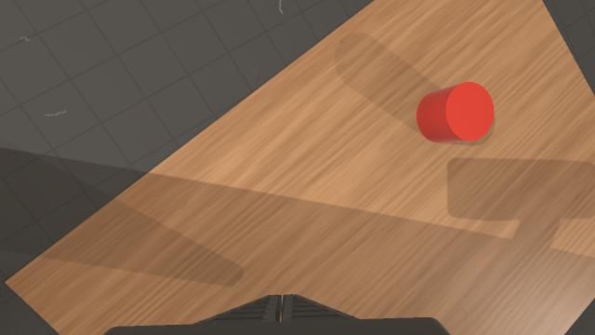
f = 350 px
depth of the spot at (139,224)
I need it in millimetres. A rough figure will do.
about 153 millimeters
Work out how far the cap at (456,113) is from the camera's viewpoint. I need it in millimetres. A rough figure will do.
about 168 millimeters
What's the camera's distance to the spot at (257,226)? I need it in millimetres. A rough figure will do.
about 167 millimeters
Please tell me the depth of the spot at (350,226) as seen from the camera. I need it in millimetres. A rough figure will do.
about 180 millimeters
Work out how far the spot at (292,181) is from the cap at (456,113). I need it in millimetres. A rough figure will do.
about 84 millimeters
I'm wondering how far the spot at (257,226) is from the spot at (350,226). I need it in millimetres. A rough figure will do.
about 47 millimeters
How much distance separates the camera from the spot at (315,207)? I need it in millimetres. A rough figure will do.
about 174 millimeters
